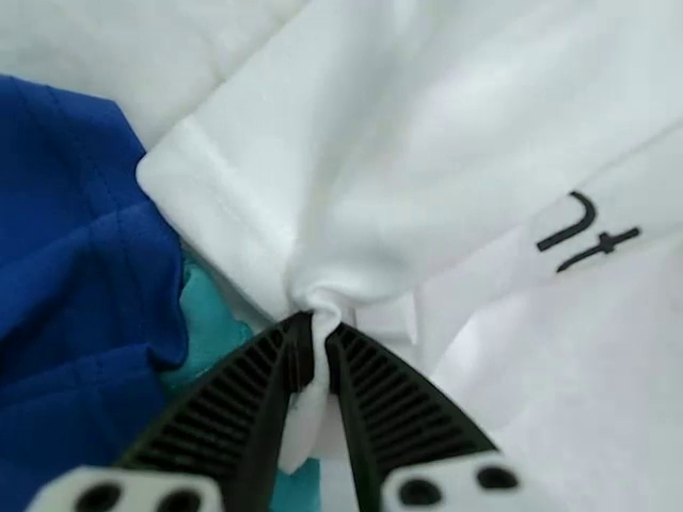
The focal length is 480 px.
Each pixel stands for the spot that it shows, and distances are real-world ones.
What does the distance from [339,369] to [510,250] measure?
0.164 feet

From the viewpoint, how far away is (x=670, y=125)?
10.9 cm

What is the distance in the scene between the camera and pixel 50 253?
0.121 metres

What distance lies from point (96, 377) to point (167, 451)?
5.1 centimetres

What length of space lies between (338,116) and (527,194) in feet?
0.161

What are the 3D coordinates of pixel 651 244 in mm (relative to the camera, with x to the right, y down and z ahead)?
(73, -3, 114)

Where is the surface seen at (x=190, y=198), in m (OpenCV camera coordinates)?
(-0.038, -0.014, 0.122)

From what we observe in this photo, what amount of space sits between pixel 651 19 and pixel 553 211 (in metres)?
0.048

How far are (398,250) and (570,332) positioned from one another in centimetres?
4.9

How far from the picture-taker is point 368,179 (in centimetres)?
11.7

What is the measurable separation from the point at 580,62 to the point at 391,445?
94mm

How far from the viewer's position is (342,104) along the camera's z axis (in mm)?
119

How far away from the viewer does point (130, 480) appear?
0.072 meters

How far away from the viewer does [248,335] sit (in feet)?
0.415

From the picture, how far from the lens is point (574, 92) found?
0.112 m

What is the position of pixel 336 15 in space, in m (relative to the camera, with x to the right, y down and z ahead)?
(-0.001, -0.056, 0.113)

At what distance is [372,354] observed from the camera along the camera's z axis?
110 mm

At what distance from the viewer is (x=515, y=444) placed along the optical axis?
5.07 inches
